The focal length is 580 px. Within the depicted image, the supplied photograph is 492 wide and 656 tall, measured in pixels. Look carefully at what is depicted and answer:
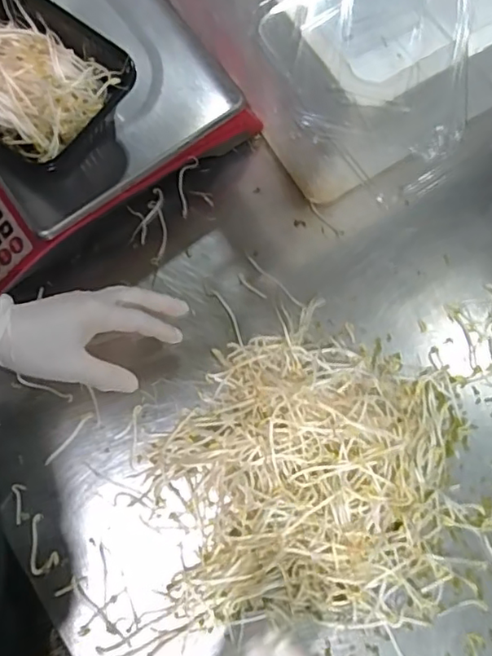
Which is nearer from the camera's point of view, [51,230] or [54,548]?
[51,230]

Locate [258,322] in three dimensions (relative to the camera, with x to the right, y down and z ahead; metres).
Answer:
(0.011, -0.010, 0.585)

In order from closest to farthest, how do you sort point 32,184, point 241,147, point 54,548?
point 32,184 → point 54,548 → point 241,147

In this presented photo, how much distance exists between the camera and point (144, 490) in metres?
0.540

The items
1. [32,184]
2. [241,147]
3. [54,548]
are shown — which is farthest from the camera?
[241,147]

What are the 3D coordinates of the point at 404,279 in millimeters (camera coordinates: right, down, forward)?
(157, -53, 593)

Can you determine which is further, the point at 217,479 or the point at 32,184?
the point at 217,479

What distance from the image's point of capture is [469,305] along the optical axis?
0.592 m

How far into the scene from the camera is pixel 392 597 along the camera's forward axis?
544 millimetres

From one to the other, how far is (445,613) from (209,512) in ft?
0.718

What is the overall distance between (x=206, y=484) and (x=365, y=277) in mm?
253

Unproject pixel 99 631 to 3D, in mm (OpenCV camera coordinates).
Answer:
(-126, 251, 524)

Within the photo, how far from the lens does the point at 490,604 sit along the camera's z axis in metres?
0.555

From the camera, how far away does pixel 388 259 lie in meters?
0.597

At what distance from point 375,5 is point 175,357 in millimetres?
444

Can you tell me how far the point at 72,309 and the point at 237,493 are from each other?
22.1 cm

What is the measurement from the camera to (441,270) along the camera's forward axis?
1.948 feet

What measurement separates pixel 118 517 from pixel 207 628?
0.117 meters

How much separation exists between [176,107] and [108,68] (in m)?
0.080

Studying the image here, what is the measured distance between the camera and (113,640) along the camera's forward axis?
523 millimetres

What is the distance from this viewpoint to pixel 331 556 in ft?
1.706

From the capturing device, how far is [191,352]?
0.579 metres

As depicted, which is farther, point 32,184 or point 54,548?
point 54,548
